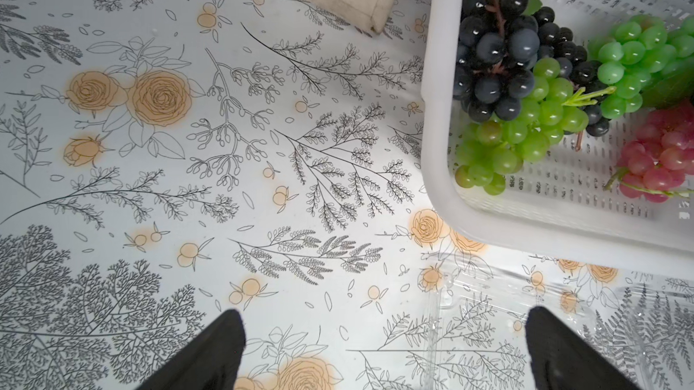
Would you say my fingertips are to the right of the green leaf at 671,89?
Nope.
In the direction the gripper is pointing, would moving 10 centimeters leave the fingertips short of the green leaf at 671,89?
Yep.
